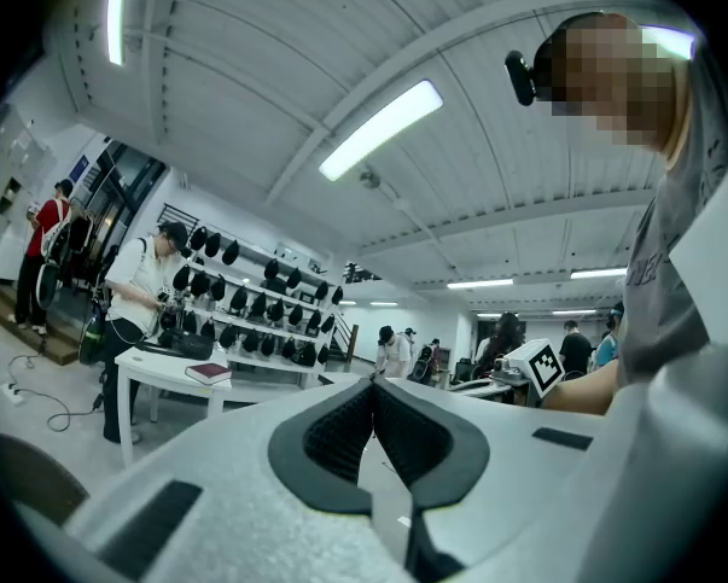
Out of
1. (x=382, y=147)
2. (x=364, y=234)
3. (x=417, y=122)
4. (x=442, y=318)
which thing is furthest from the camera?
(x=442, y=318)

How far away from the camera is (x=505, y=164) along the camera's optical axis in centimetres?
126.7

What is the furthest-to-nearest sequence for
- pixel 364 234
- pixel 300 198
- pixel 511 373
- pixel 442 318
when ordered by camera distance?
pixel 442 318
pixel 364 234
pixel 300 198
pixel 511 373

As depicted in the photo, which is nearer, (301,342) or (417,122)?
(417,122)

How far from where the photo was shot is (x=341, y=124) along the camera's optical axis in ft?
4.135

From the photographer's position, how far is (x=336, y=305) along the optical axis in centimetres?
265.7

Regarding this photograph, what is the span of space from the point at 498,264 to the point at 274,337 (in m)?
3.861

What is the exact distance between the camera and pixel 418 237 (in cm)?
269.9

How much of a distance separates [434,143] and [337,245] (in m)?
2.351

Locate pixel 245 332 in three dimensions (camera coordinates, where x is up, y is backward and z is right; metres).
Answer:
(-0.471, -1.856, -1.346)

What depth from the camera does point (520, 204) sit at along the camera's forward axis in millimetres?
1625

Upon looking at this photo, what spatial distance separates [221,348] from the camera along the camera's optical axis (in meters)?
1.613

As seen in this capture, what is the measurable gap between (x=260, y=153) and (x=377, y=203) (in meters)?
1.639

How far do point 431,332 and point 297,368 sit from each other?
11.764 feet

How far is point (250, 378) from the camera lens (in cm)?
230.2

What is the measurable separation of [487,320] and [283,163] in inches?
237.35

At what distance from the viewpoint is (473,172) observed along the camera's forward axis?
4.869 feet

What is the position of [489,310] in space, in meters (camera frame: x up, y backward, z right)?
(-0.555, -4.510, 3.509)

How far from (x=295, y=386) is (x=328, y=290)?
1.624 m

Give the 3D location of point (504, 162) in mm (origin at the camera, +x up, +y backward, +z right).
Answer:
(1228, -1249, 1328)

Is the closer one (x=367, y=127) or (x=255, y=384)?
(x=367, y=127)

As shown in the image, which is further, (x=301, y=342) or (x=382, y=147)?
(x=301, y=342)

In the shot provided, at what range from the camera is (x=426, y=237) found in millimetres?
2591
